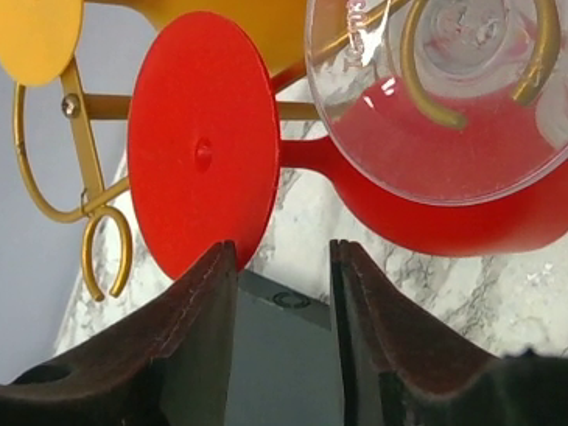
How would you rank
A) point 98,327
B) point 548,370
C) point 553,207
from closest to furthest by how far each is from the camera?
point 548,370 < point 553,207 < point 98,327

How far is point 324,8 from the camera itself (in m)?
0.129

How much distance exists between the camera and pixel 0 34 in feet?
0.820

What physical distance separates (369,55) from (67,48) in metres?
0.139

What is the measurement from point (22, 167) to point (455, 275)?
35.6 cm

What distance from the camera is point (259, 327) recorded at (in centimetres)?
60.9

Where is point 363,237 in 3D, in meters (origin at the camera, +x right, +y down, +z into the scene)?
(0.073, 0.022, 0.562)

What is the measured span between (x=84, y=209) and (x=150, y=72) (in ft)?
0.243

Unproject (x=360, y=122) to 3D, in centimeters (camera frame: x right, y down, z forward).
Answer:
(1.6, -1.9, 12.6)

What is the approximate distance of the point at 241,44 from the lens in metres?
0.145

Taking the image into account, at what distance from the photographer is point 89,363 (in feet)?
0.265

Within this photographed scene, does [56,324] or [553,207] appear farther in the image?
[56,324]

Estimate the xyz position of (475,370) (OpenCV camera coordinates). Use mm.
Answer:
(23, 19, 72)

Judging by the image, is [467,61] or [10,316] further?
[10,316]

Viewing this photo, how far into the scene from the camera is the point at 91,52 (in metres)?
0.660

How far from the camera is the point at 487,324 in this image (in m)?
0.491

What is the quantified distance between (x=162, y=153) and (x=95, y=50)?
1.767 feet

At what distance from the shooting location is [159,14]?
0.890 feet

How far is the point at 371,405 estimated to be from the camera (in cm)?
7.7

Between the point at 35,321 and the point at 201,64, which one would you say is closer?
the point at 201,64

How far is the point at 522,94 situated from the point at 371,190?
0.103m

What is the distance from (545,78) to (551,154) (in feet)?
0.044

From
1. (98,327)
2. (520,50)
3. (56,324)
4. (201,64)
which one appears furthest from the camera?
(56,324)
